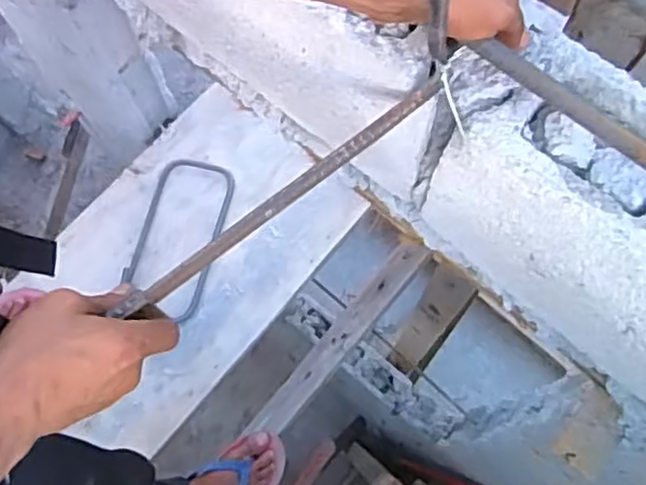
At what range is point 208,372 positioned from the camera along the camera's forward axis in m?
1.181

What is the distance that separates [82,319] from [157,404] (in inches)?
31.86

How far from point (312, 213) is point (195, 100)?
31.8 centimetres

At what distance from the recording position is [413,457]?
235.7 cm

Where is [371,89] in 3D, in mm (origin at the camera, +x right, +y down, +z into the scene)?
(34, -105, 475)

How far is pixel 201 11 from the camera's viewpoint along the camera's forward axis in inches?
23.25

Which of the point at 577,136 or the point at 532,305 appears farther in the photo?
the point at 532,305

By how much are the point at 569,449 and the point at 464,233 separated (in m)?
0.253

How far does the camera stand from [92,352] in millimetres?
391

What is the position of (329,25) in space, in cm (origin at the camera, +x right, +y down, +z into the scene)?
(0.5, -14.0, 44.7)

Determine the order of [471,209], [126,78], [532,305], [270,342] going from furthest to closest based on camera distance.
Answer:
[270,342]
[126,78]
[532,305]
[471,209]

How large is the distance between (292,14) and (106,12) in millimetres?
677

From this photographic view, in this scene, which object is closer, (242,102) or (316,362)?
(242,102)

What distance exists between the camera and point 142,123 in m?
1.377

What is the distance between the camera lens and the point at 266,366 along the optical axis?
291.3 centimetres

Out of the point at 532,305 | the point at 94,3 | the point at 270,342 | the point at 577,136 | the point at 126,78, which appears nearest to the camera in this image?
the point at 577,136

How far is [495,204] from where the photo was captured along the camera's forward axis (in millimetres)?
473

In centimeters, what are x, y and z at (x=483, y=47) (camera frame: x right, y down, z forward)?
(8.9, -10.7, 38.1)

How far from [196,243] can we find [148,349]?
86.6 cm

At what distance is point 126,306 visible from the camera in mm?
425

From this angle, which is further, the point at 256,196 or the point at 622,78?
the point at 256,196

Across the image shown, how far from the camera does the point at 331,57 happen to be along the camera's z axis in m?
0.480

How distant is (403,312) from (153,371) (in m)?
1.113
